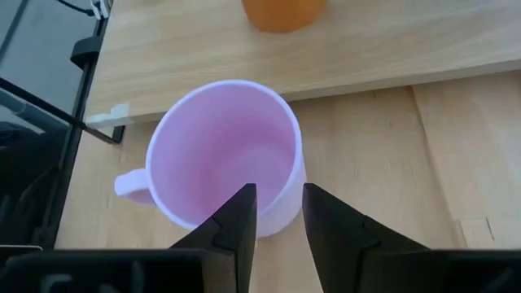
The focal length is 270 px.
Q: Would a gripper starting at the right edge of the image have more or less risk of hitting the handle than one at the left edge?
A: less
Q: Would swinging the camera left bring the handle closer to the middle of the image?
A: yes
